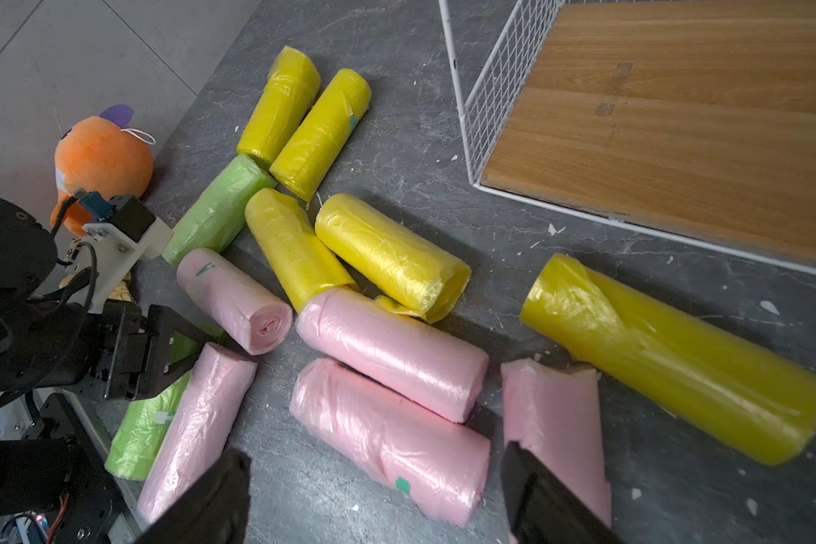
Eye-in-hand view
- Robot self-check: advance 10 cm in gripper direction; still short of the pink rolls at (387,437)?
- no
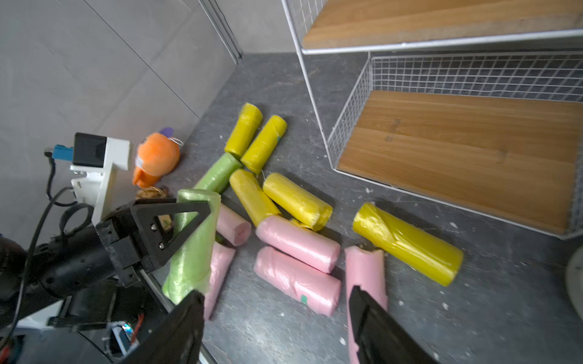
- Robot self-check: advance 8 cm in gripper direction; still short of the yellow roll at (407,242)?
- yes
